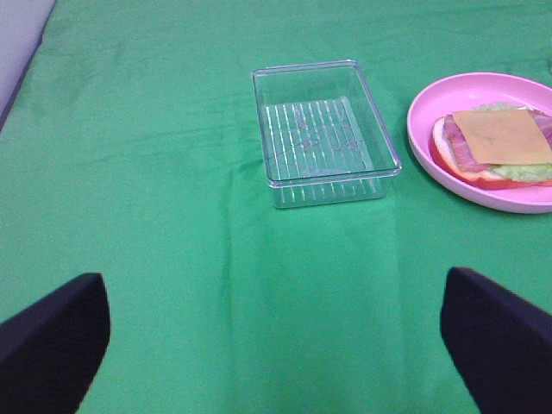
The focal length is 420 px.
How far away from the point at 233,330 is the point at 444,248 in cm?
21.5

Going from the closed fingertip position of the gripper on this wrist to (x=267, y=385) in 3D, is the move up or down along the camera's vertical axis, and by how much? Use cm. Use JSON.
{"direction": "down", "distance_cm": 12.3}

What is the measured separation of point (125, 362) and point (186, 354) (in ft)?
0.163

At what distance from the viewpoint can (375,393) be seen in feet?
1.088

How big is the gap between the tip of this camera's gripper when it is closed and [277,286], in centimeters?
27.7

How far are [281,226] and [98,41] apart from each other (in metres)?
0.446

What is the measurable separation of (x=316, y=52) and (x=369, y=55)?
78 mm

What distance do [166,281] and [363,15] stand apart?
21.04 inches

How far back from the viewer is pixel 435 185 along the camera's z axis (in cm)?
46.5

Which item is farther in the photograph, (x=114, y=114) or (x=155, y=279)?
(x=114, y=114)

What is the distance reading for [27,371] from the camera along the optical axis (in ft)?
0.274

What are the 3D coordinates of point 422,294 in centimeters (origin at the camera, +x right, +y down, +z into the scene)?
(13.3, 9.6, 38.4)

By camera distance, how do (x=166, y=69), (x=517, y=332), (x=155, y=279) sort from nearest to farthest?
1. (x=517, y=332)
2. (x=155, y=279)
3. (x=166, y=69)

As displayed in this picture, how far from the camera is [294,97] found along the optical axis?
55.9 cm

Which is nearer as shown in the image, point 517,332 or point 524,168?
point 517,332

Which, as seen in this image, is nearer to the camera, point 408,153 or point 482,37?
point 408,153

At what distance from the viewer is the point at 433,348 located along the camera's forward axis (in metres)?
0.354

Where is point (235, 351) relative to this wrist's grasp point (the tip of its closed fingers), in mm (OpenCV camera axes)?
(-32, 104, 234)

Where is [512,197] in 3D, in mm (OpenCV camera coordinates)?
(245, 9, 441)

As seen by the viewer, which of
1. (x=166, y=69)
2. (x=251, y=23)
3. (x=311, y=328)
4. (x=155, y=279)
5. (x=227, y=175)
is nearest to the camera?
(x=311, y=328)

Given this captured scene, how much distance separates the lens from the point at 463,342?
110 mm

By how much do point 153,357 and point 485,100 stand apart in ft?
1.565

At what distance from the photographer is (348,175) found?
0.421 meters

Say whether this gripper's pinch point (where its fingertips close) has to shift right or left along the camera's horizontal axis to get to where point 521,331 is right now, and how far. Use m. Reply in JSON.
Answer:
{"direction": "right", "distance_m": 0.050}

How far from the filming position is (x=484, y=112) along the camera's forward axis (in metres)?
0.495

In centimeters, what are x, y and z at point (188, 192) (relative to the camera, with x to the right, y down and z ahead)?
(-9.4, 0.5, 46.5)

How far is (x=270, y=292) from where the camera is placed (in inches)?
15.26
